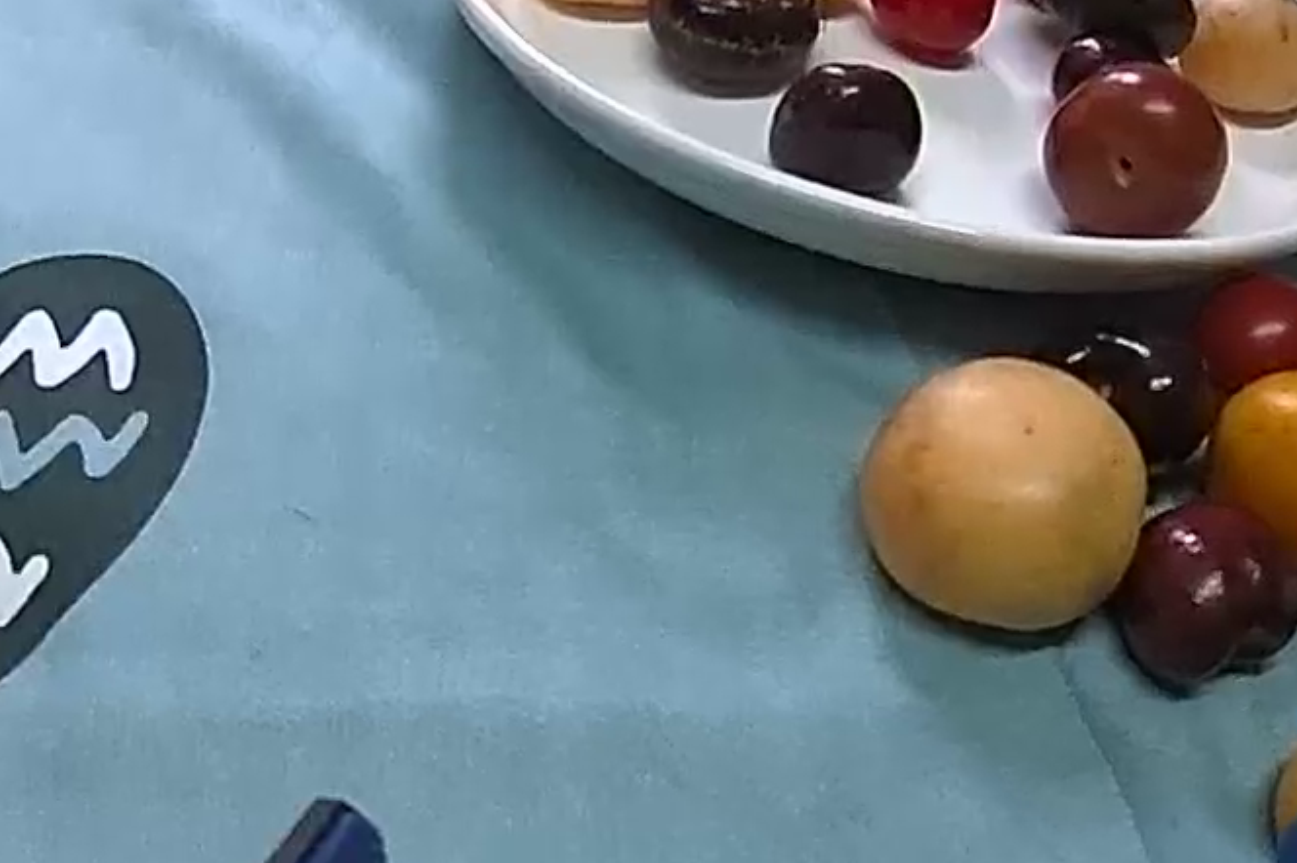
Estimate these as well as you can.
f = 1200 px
Question: Can you tell me if the tan fruit located at (1004, 485) is too wide for a gripper that opens to 100 millimetres?
Answer: no

Question: Which direction must the tan fruit located at (1004, 485) be moved, horizontally, to be centred in the photograph?
Answer: left

